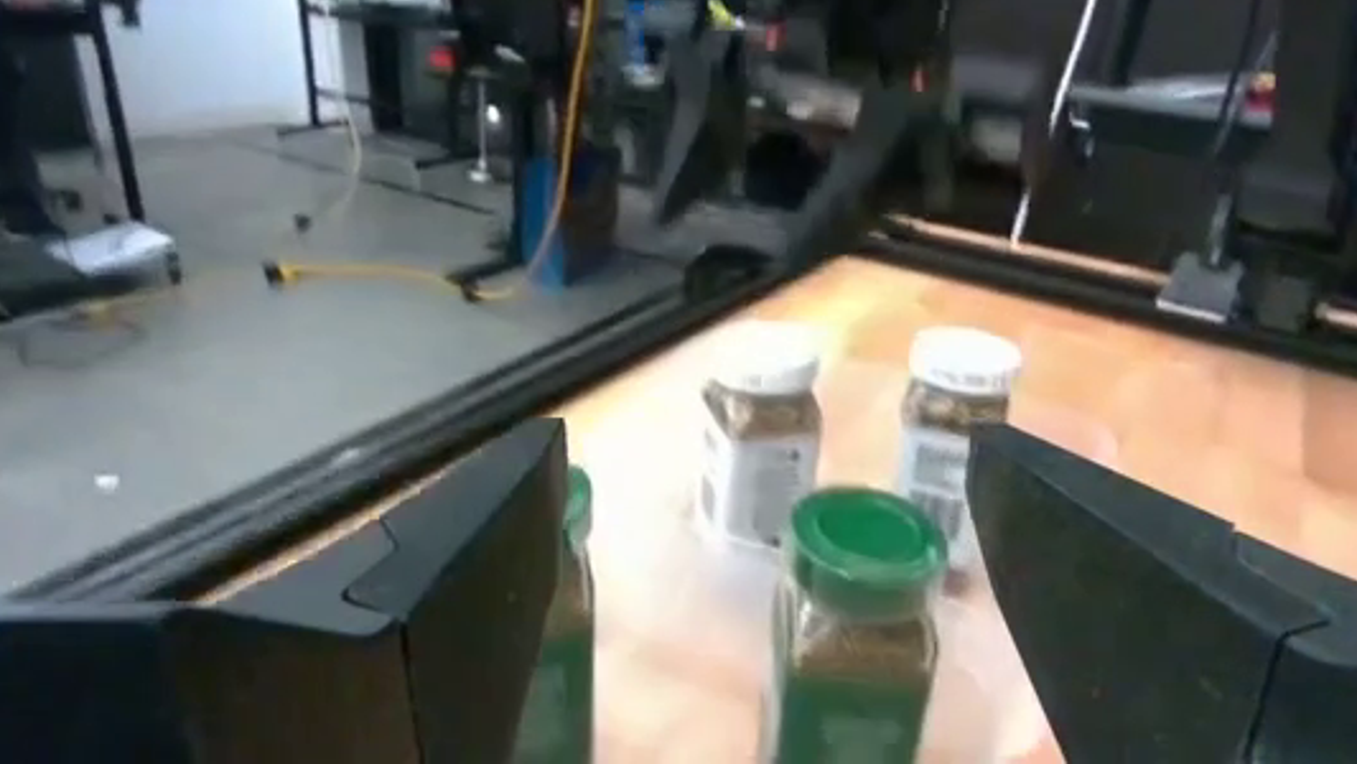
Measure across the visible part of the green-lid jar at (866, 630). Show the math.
Physical size ≈ 4.4 cm
Edges: (775, 621), (935, 638)
Apparent size = sqrt((935 - 775)^2 + (638 - 621)^2) = 161 px
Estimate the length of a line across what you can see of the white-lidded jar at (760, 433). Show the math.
Physical size ≈ 4.9 cm
Edges: (702, 432), (820, 435)
Apparent size = sqrt((820 - 702)^2 + (435 - 432)^2) = 118 px
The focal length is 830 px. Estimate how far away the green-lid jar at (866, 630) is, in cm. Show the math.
Distance = focal length * physical size / apparent size = 830 * 4.4 / 161 = 22.7 cm
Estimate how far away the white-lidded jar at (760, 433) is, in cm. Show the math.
Distance = focal length * physical size / apparent size = 830 * 4.9 / 118 = 34.5 cm
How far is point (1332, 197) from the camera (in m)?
0.586
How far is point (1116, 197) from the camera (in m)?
1.097
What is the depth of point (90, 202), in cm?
359.5
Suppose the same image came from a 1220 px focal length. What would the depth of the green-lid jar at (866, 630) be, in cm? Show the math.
Distance = focal length * physical size / apparent size = 1220 * 4.4 / 161 = 33.3 cm
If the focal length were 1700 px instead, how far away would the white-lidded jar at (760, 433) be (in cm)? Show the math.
Distance = focal length * physical size / apparent size = 1700 * 4.9 / 118 = 70.6 cm
